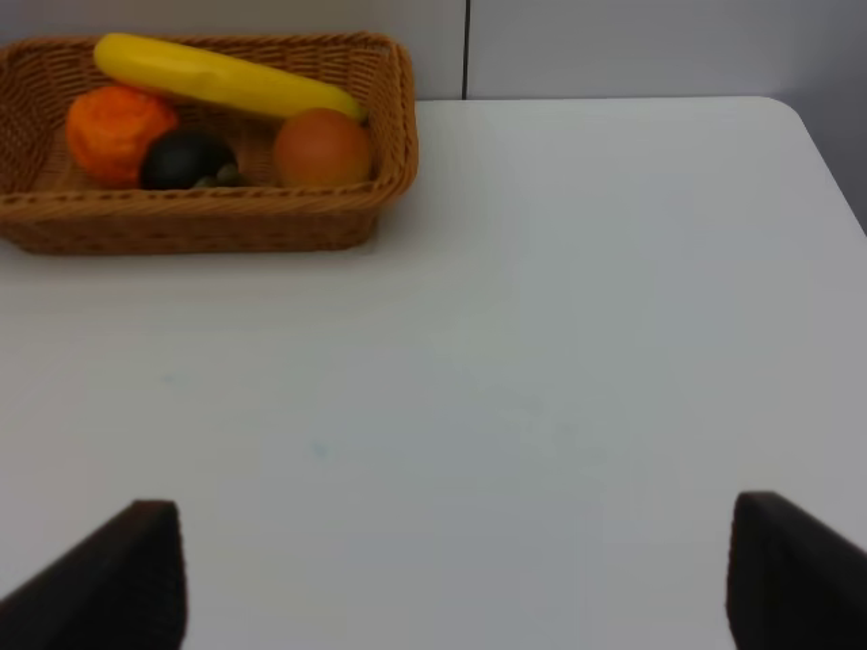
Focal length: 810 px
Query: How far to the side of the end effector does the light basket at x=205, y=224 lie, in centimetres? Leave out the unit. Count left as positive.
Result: 14.1
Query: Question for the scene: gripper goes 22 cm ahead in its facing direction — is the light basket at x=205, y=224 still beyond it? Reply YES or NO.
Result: YES
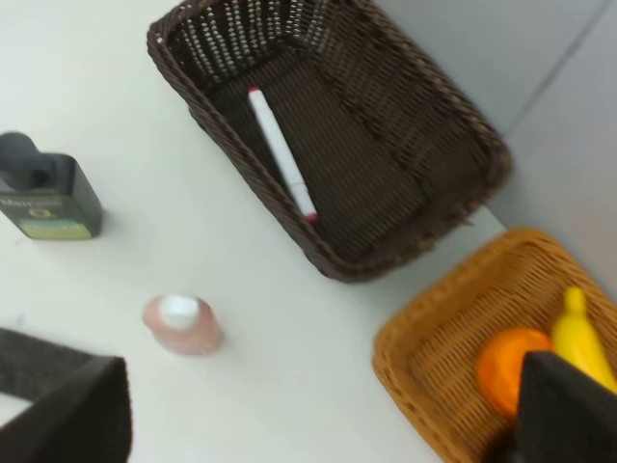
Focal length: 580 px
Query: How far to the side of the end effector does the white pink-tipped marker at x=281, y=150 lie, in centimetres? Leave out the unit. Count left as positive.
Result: 2.8
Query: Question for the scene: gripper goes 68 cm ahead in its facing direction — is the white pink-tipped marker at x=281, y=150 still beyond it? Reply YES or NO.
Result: NO
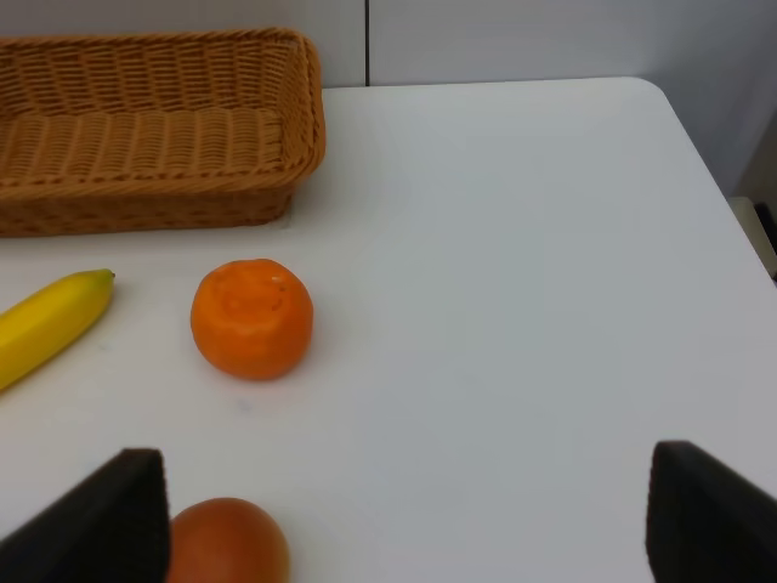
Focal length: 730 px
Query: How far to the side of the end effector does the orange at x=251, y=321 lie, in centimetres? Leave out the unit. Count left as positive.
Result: 8.1
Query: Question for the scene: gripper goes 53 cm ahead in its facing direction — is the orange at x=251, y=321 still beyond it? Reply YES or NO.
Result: NO
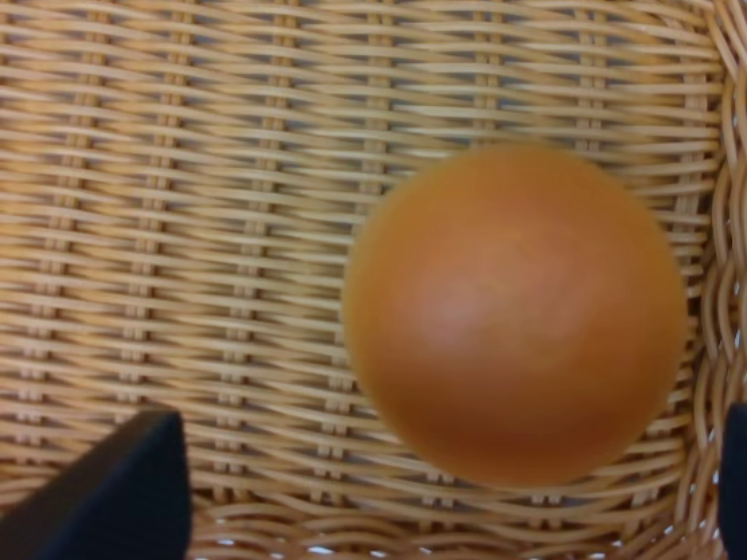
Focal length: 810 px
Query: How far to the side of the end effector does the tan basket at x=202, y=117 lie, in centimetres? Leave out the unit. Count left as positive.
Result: 5.9
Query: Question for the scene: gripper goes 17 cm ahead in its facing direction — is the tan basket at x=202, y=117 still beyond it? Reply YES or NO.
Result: NO
